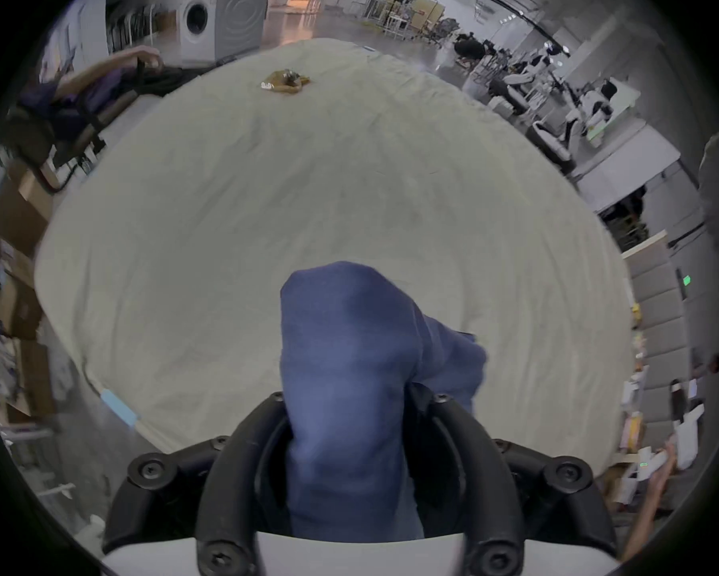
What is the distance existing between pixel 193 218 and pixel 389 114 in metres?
0.345

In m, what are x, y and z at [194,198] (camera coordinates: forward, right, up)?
(0.181, -0.168, 0.090)

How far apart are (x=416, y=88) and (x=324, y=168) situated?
437 mm

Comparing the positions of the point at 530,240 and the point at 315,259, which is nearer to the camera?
the point at 315,259

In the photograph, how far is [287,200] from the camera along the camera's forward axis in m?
0.211

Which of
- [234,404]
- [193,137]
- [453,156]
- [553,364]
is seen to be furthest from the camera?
[453,156]

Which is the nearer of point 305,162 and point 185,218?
point 185,218

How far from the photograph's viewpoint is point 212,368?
14.9cm

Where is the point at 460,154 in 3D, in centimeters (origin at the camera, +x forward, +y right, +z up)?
(34.1, 18.4, 24.3)

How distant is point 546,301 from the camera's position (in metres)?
0.294

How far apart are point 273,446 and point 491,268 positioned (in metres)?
0.299

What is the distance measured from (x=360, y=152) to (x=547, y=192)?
22.88 inches

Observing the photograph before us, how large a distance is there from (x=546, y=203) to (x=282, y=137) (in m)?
0.612

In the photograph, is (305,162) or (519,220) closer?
(305,162)

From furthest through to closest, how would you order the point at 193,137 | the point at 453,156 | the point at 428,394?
the point at 453,156 > the point at 193,137 > the point at 428,394

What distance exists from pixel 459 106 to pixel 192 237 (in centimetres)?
67.6

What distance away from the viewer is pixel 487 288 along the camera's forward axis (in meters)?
0.253

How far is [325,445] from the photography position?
2.73 inches

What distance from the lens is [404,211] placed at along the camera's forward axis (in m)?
0.249

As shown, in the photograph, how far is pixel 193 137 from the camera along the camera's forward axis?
0.658 ft

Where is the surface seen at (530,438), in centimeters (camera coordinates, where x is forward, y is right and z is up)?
(20.7, 23.4, -20.7)

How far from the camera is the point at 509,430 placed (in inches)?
7.94

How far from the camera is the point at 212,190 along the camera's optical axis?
0.189 metres
